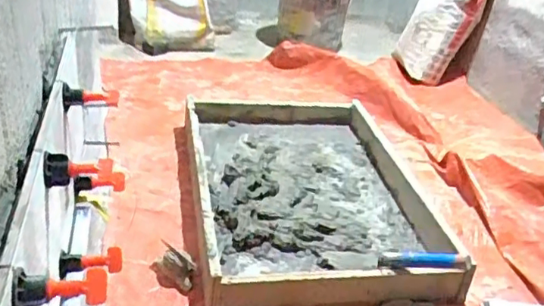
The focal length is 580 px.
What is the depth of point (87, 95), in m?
0.642
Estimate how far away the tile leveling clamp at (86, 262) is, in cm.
58.1
